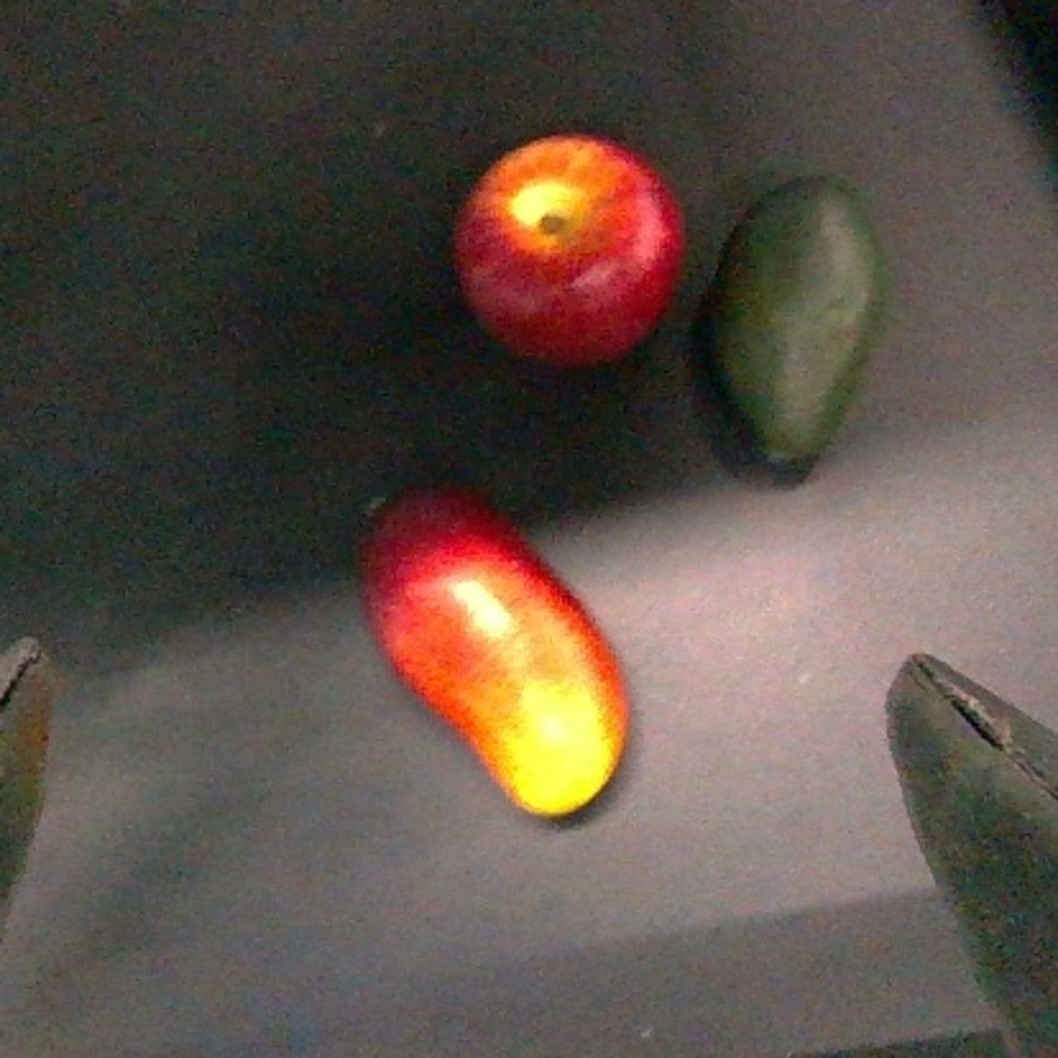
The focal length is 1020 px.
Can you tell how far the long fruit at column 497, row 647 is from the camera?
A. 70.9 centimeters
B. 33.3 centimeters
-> B
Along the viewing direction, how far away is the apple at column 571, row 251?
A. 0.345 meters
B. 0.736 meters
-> A
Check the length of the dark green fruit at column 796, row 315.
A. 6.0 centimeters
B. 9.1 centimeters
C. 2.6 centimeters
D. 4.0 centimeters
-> B
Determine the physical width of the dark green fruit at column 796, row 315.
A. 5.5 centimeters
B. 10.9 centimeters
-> A
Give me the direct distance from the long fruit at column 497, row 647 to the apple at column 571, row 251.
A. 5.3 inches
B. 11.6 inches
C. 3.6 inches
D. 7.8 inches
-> A
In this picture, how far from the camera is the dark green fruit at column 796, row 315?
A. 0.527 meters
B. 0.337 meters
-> B
